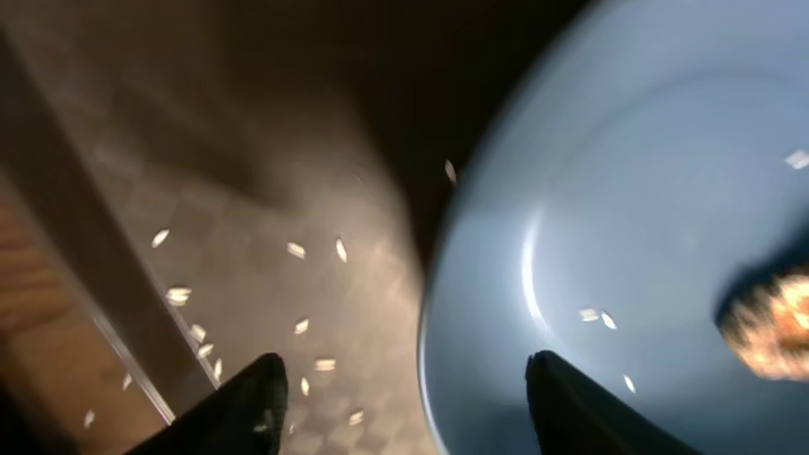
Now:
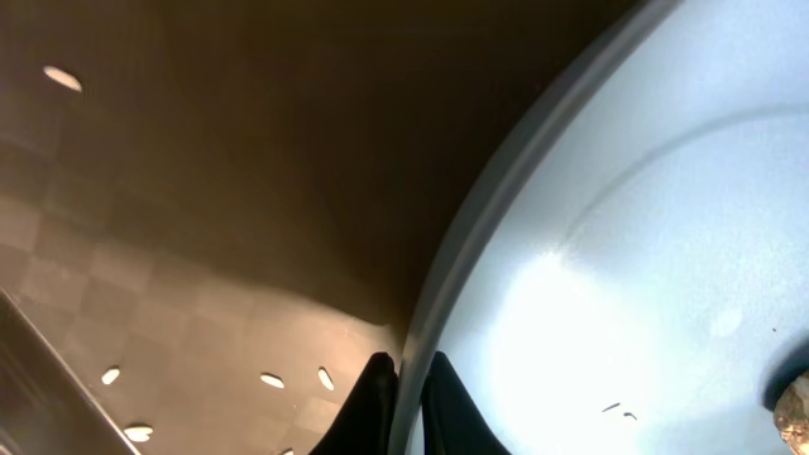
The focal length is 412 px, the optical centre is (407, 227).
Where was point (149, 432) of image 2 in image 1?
[188, 292]
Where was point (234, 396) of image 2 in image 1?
[262, 265]
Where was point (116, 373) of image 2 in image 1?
[165, 235]
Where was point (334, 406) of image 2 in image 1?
[347, 280]
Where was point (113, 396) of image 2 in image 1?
[160, 260]
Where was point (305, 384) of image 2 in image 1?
[323, 257]
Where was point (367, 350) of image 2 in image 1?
[377, 227]
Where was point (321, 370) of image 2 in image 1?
[338, 244]
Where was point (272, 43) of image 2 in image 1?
out of view
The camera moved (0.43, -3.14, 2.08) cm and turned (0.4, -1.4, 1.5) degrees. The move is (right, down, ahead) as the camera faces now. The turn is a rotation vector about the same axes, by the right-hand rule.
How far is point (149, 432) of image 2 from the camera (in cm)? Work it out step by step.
Same point in image 1: (188, 292)
Lens distortion: small
Corrected for the turn = (188, 292) rotated by (-0.4, 1.4, -1.5) degrees = (202, 300)
Parallax in y = 300 - 432 = -132 px
Pixels from centre = 300 - 227 = 73 px
Depth = (focal length * move down - pixels from centre * move ahead) / parallax = (412 * (-3.14) - 73 * 2.08) / (-132) = (-1293.68 - 151.84) / (-132) = -1445.52 / (-132) = 11.0 cm
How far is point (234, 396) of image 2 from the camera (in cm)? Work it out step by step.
Same point in image 1: (262, 265)
Lens distortion: small
Corrected for the turn = (262, 265) rotated by (-0.4, 1.4, -1.5) degrees = (274, 271)
Parallax in y = 271 - 396 = -125 px
Pixels from centre = 271 - 227 = 44 px
Depth = (focal length * move down - pixels from centre * move ahead) / parallax = (412 * (-3.14) - 44 * 2.08) / (-125) = (-1293.68 - 91.52) / (-125) = -1385.2 / (-125) = 11.1 cm
